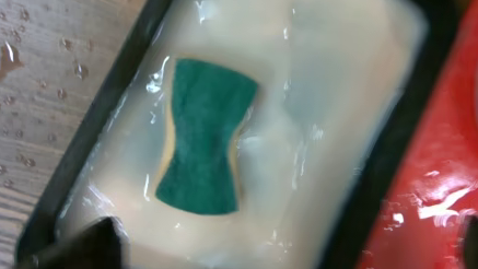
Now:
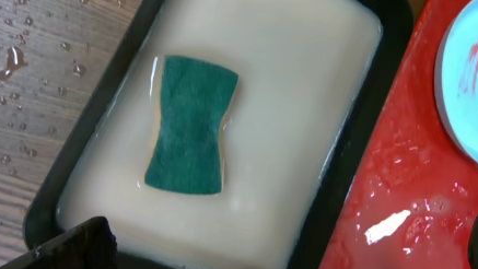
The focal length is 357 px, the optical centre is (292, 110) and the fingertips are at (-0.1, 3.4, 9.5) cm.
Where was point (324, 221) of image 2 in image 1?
[351, 242]
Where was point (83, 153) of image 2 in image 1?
[86, 163]
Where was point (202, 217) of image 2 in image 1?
[216, 238]
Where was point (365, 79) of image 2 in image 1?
[402, 84]
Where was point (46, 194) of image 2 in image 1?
[45, 206]
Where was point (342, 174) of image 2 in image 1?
[373, 189]
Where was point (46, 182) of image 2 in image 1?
[45, 194]
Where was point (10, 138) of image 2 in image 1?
[5, 146]
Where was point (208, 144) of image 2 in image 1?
[220, 159]
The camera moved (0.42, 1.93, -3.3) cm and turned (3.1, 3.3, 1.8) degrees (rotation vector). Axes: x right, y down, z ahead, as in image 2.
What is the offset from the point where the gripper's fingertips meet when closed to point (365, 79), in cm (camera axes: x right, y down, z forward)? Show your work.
Same point in image 1: (402, 84)
Lens distortion: small
Corrected for the turn = (402, 84) rotated by (-3.1, -3.3, -1.8) degrees = (379, 101)
Parallax in y = 101 − 79 = 22 px
Pixels from centre = 101 − 110 = -9 px
Depth = (focal length × move down − pixels from centre × move ahead) ÷ parallax = (357 × 1.93 − (-9) × (-3.3)) ÷ 22 = (689.01 − 29.7) ÷ 22 = 659.31 ÷ 22 = 30.0 cm
Right of the camera = (x − centre x) × depth ÷ focal length = (365 − 292) × 30.0 ÷ 357 = 6.1 cm
Down from the camera = (y − centre y) × depth ÷ focal length = (79 − 110) × 30.0 ÷ 357 = -2.6 cm
Offset = (right, down, depth) − fingertips = (6.1, -2.6, 30.0) − (-0.1, 3.4, 9.5) = (6.2, -6.0, 20.5) cm
Between the fingers? no
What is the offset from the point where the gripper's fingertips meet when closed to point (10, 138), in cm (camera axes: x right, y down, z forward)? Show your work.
Same point in image 1: (5, 146)
Lens distortion: small
Corrected for the turn = (5, 146) rotated by (-3.1, -3.3, -1.8) degrees = (-31, 178)
Parallax in x = -31 − 10 = -41 px
Pixels from centre = -31 − 292 = -323 px
Depth = (focal length × move right − pixels from centre × move ahead) ÷ parallax = (357 × 0.42 − (-323) × (-3.3)) ÷ (-41) = (149.94 − 1065.9) ÷ (-41) = -915.96 ÷ (-41) = 22.3 cm
Right of the camera ≈ -17.9 cm
Down from the camera ≈ 1.8 cm
Offset = (right, down, depth) − fingertips = (-17.9, 1.8, 22.3) − (-0.1, 3.4, 9.5) = (-17.8, -1.6, 12.8) cm
Between the fingers? no
